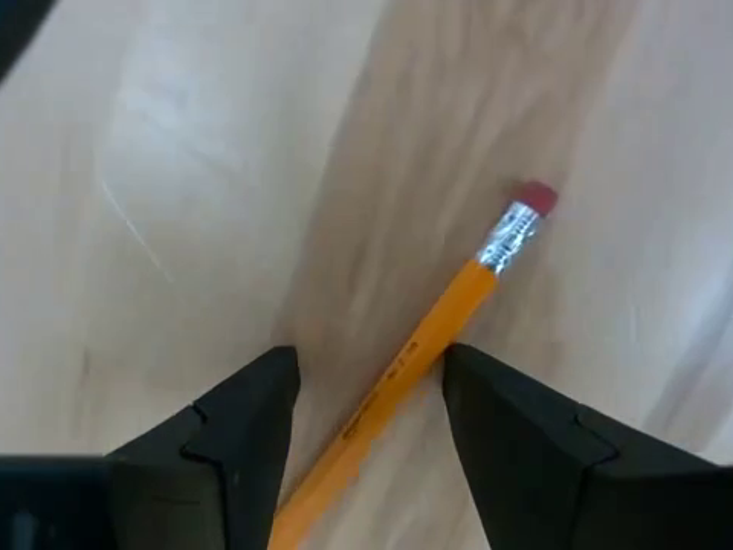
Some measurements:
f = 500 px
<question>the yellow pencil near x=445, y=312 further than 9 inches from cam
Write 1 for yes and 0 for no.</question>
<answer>0</answer>
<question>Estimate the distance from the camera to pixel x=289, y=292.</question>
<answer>4.0 inches.</answer>
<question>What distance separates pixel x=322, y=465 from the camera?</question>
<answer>4.2 inches.</answer>
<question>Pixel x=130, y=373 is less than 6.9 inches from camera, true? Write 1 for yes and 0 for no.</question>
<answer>1</answer>
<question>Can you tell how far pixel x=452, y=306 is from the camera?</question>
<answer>4.0 inches.</answer>
